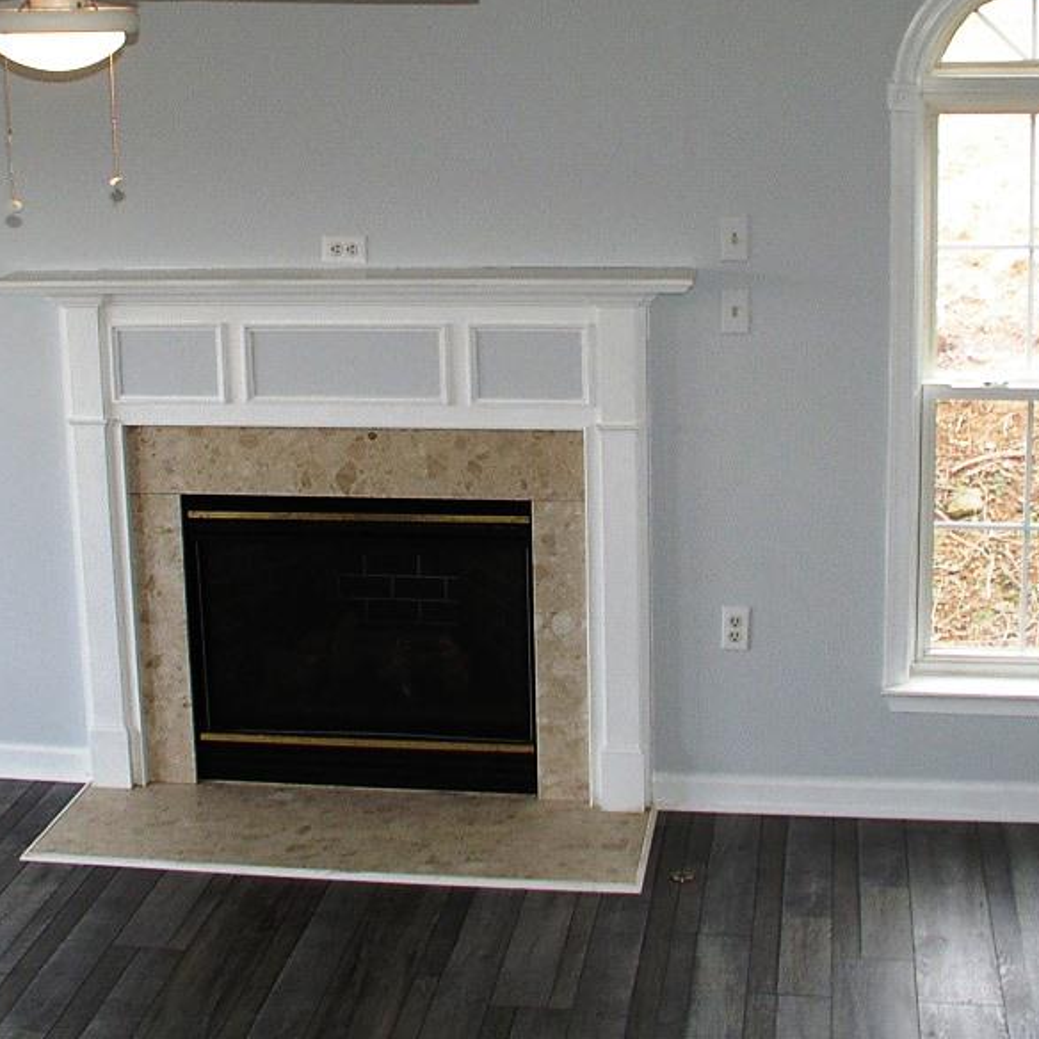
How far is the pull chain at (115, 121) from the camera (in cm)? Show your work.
Opposite edges: (115, 56), (117, 204)
Physical size ≈ 25.0 cm
Size in pixels = √((117 − 115)² + (204 − 56)²) = 148 px
Focal length ≈ 2000 px
Distance from the camera = focal length × physical size / size in pixels = 2000 × 25.0 / 148 = 337.8 cm
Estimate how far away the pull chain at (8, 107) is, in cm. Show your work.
Opposite edges: (9, 69), (14, 228)
Physical size ≈ 27.0 cm
Size in pixels = √((14 − 9)² + (228 − 69)²) = 159 px
Distance from the camera = focal length × physical size / size in pixels = 2000 × 27.0 / 159 = 339.6 cm
